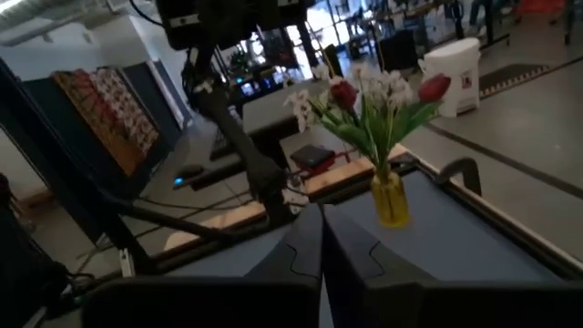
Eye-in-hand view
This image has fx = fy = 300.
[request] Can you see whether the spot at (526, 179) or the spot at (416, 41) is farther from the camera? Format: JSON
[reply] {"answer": "spot at (416, 41)"}
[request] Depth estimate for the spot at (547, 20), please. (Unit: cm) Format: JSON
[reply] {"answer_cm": 417}
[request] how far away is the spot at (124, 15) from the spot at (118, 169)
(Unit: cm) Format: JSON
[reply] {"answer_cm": 287}
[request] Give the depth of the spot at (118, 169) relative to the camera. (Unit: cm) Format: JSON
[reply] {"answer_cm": 357}
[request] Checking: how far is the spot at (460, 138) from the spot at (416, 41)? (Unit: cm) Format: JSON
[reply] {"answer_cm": 273}
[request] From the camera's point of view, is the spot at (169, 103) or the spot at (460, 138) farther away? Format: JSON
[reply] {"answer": "spot at (169, 103)"}
